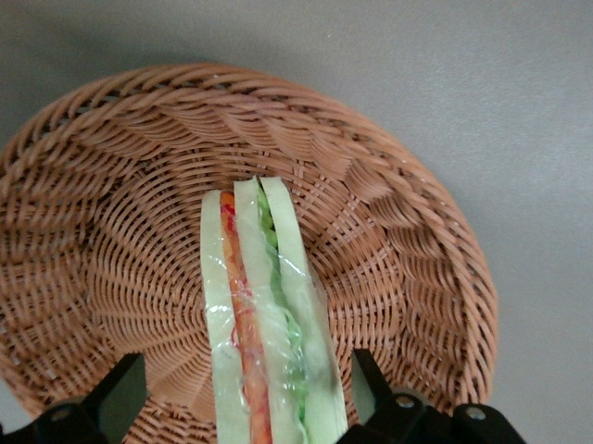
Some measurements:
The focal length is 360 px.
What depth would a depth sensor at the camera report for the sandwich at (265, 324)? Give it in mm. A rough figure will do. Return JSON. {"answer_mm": 148}
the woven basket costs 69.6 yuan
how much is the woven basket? the woven basket costs 69.6 yuan.
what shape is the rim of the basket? round, roughly oval
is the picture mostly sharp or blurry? sharp
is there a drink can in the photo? no, there isn't
